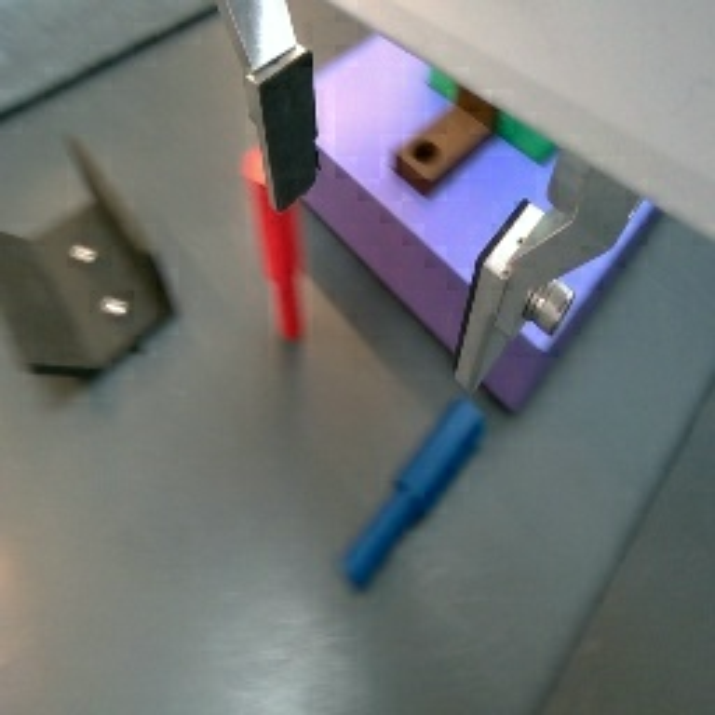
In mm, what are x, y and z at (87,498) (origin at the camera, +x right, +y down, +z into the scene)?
(-149, 60, 245)

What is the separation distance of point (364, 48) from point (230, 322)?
0.666ft

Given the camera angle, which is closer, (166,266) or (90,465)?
(90,465)

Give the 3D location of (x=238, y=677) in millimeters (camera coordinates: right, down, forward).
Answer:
(-53, 115, 207)

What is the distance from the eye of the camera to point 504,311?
0.360 ft

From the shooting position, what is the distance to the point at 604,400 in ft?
0.897

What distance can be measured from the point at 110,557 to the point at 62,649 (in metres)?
0.036

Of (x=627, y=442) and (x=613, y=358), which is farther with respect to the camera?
(x=613, y=358)

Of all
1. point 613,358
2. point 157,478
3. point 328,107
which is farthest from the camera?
point 328,107

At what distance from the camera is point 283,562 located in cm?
23.1

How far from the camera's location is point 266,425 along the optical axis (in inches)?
10.45

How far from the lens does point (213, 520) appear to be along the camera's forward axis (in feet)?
0.787

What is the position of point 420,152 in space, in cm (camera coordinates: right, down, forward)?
(4.6, -10.1, 28.6)

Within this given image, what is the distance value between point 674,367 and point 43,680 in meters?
0.385

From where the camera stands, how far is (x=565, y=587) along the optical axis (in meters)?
0.225

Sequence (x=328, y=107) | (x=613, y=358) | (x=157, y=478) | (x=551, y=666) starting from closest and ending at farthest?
(x=551, y=666)
(x=157, y=478)
(x=613, y=358)
(x=328, y=107)

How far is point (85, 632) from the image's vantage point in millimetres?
215

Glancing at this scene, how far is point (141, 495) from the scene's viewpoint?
9.69 inches

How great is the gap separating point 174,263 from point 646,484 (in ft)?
1.082

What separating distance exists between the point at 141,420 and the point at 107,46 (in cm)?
33.6

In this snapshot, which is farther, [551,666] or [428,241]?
[428,241]

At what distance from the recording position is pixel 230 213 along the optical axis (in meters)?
0.348

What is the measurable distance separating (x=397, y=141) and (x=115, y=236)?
0.707 ft
